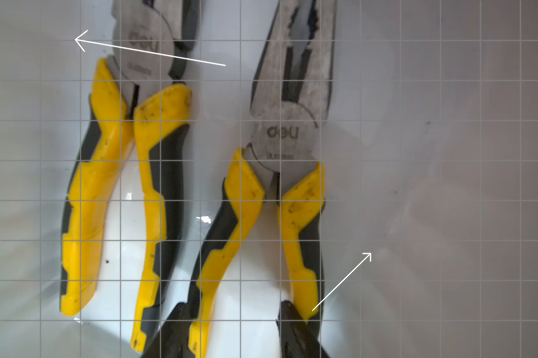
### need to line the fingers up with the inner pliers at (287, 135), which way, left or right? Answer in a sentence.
The side of the gripper that the inner pliers at (287, 135) is on is the right.

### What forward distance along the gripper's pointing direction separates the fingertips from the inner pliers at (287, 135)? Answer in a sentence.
The fingertips would draw even with the inner pliers at (287, 135) after a forward move of 0.6 centimeters.

